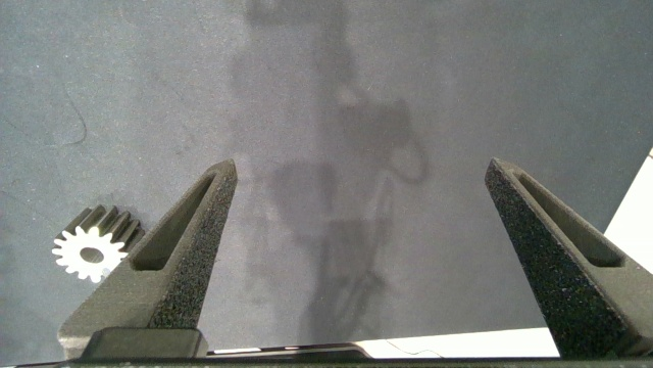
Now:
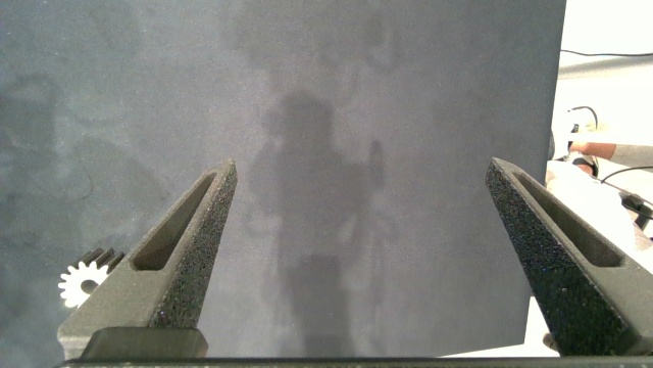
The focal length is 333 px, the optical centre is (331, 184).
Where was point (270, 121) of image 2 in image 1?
[328, 64]
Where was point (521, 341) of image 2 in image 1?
hidden
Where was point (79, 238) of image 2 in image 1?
[72, 192]
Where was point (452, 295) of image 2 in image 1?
[495, 280]
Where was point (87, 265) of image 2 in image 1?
[86, 231]
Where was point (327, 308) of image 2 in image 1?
[360, 284]
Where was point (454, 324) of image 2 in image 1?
[489, 307]
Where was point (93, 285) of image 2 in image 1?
[95, 251]
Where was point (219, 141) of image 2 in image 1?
[257, 85]
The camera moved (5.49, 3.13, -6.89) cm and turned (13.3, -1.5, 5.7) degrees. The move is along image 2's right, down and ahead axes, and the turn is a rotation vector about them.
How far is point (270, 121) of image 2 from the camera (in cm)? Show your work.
In image 1: (328, 64)
Lens distortion: small
With the camera's turn undone = (328, 64) rotated by (-13.3, 1.5, -5.7) degrees = (329, 146)
Parallax in x = 329 - 270 = 59 px
Pixels from centre = 329 - 331 = -2 px
Depth = (focal length * move right - pixels from centre * move ahead) / parallax = (333 * 5.49 - (-2) * (-6.89)) / 59 = (1828.17 - 13.78) / 59 = 1814.39 / 59 = 30.8 cm
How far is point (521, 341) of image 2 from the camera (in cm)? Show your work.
In image 1: hidden, so can't triangulate
Depth by eye ≈ 40.9 cm
